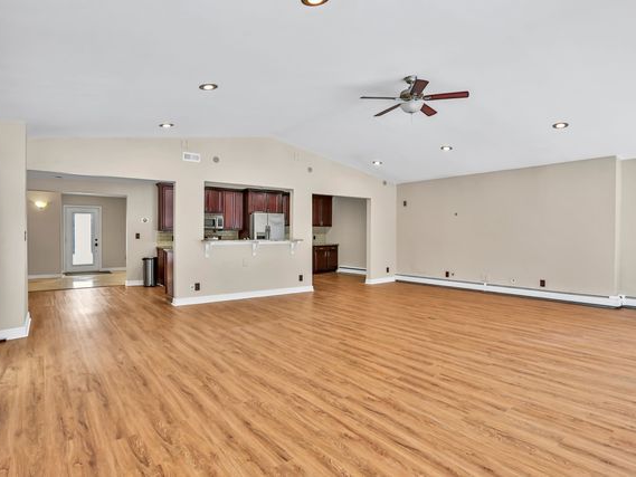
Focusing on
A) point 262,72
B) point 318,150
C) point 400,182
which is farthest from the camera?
point 400,182

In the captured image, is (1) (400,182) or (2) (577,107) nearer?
(2) (577,107)

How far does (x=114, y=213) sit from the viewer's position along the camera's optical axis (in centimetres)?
1078

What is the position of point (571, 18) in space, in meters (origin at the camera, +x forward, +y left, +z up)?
(2.94, -1.98, 1.72)

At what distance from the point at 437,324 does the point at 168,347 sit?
10.9 feet

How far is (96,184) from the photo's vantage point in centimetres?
806

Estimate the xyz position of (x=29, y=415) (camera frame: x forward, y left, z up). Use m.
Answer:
(2.56, 1.92, -1.18)

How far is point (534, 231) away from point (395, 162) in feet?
9.51

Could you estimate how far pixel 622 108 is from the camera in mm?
4447

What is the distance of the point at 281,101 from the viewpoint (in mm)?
4631

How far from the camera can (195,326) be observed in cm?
487

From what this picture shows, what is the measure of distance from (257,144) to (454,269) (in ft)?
16.0

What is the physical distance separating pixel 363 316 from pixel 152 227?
224 inches

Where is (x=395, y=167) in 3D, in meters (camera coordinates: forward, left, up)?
(7.97, -1.63, 1.51)

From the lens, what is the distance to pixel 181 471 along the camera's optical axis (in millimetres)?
1938

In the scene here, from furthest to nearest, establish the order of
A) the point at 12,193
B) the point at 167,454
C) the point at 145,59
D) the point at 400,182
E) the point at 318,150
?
the point at 400,182 → the point at 318,150 → the point at 12,193 → the point at 145,59 → the point at 167,454

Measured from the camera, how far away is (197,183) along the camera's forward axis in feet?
20.8

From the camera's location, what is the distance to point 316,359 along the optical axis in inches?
144

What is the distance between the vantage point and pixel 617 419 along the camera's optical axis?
2471 millimetres

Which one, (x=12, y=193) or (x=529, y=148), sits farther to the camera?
(x=529, y=148)

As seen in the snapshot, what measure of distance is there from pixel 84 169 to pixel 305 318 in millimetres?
3686

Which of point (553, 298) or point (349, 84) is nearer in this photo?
point (349, 84)

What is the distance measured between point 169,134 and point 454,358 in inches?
196
